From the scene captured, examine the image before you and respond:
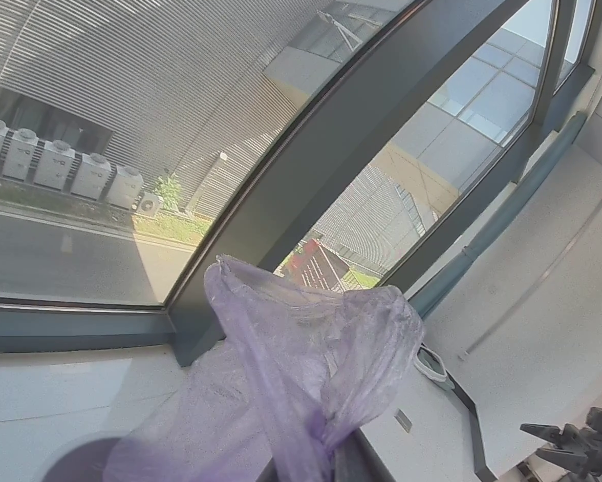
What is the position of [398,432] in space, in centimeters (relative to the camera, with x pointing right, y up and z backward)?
(43.8, -85.7, -96.5)

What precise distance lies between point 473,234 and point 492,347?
112.8cm

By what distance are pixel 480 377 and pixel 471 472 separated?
3.995 ft

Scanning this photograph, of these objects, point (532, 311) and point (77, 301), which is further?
point (532, 311)

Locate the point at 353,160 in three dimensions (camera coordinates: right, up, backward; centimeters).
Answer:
(9.3, 14.7, -47.7)

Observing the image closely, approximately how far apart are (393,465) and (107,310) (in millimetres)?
1084

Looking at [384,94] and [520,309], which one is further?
[520,309]

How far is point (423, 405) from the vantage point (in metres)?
1.388

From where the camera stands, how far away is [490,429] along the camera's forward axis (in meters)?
1.465

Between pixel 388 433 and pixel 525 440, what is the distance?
1.132 m

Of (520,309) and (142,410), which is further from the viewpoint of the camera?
(520,309)

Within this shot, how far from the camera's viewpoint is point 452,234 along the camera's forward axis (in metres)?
1.629

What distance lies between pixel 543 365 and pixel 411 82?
8.606ft

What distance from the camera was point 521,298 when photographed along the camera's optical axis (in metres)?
2.051

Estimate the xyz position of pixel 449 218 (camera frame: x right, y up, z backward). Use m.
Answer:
(0.963, 0.170, -1.607)

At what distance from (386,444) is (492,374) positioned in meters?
1.937

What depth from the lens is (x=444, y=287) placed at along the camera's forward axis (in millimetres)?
2097

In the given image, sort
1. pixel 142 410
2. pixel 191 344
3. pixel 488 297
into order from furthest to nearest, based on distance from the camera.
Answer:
pixel 488 297
pixel 191 344
pixel 142 410

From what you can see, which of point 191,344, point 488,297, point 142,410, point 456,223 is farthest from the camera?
point 488,297

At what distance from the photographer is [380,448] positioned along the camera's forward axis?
794mm

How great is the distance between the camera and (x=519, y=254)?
2187 mm

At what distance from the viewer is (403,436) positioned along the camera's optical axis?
0.965 meters

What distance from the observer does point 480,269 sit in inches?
95.02
